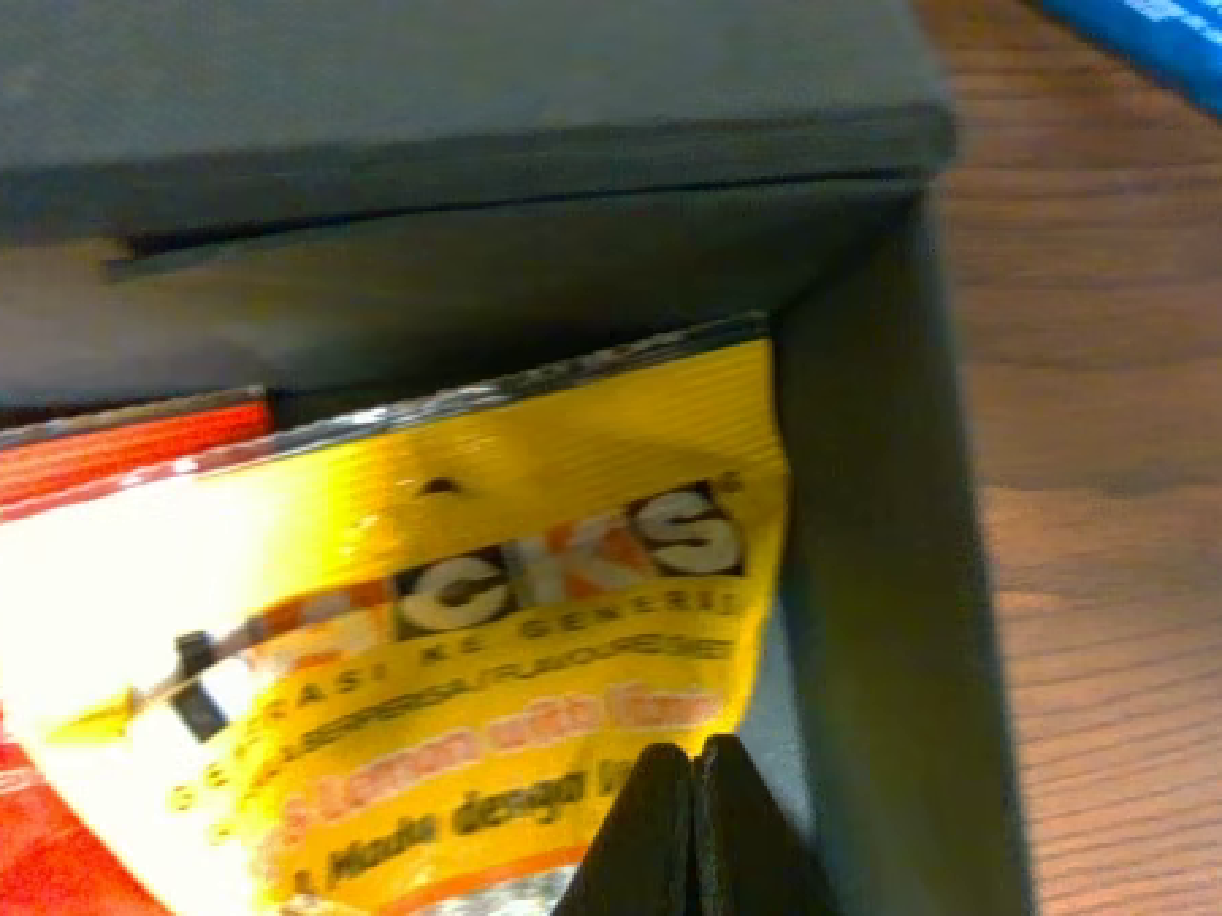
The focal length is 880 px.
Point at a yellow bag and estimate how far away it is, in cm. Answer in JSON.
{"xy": [356, 640], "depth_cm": 12.1}
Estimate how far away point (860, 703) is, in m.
0.130
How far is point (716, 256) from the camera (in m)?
0.104
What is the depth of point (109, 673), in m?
0.115
